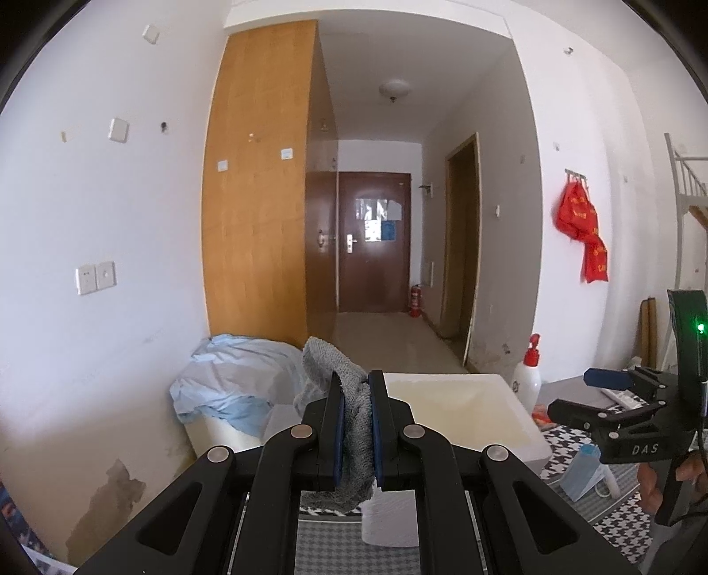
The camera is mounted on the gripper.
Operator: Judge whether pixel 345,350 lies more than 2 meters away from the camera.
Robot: yes
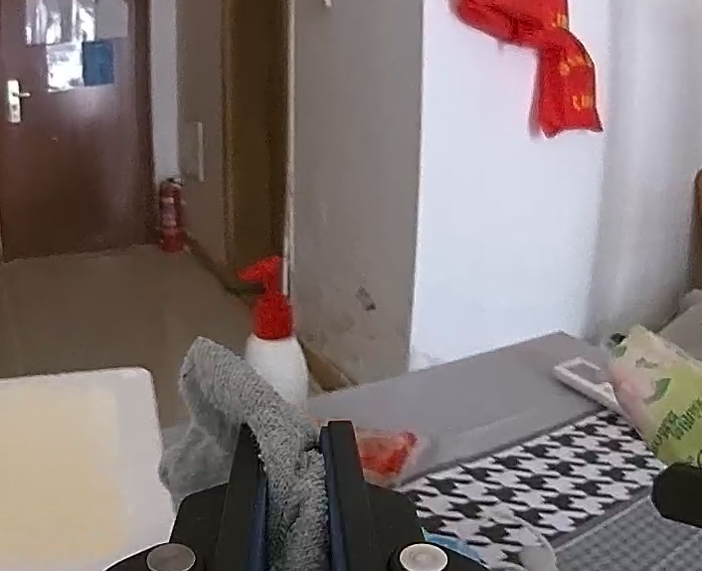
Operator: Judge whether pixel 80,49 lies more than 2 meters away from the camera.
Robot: yes
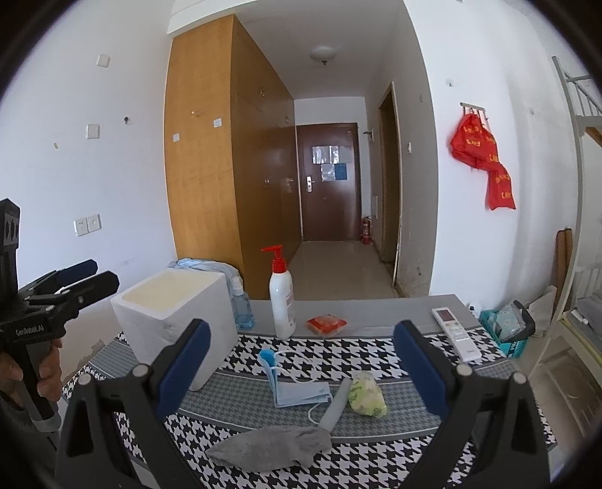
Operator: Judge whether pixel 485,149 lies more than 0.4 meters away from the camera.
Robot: yes
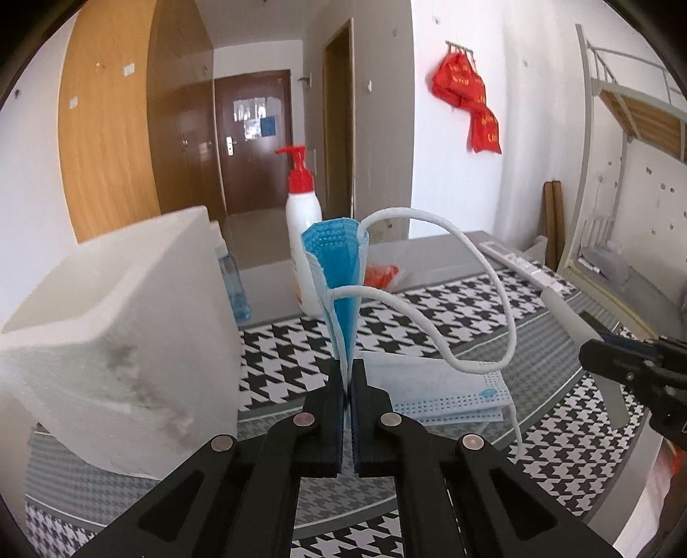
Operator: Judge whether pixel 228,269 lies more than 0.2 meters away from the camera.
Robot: yes
